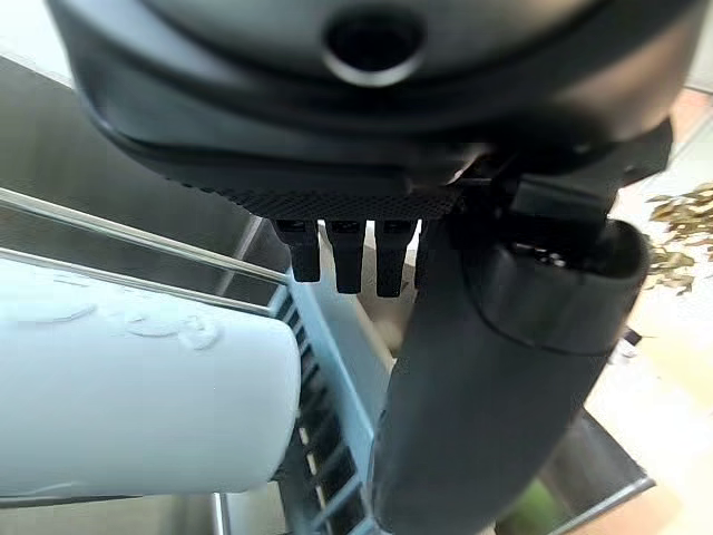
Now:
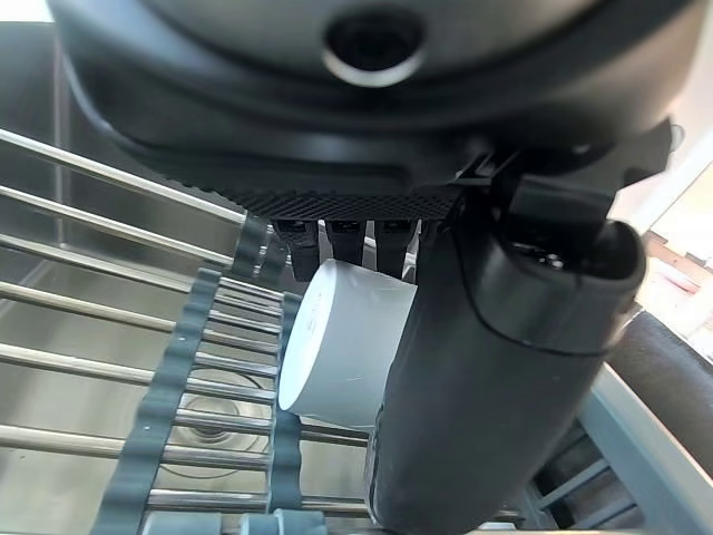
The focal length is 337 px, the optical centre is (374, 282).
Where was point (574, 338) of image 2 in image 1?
on the gripper
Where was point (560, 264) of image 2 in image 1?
on the gripper
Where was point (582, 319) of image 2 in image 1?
on the gripper
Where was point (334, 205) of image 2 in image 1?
on the gripper
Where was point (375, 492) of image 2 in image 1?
on the gripper
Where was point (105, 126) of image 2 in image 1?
on the gripper
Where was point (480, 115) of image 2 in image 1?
on the gripper
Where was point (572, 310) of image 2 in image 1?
on the gripper
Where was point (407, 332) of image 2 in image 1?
on the gripper
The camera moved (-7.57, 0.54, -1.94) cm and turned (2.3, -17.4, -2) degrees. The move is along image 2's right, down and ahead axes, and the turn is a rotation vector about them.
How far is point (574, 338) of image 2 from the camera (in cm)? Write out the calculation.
Match in image 1: it moves with the camera, so can't triangulate
Depth by eye ≈ 4.9 cm
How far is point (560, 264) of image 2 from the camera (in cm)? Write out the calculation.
Match in image 1: it moves with the camera, so can't triangulate
Depth by eye ≈ 4.8 cm
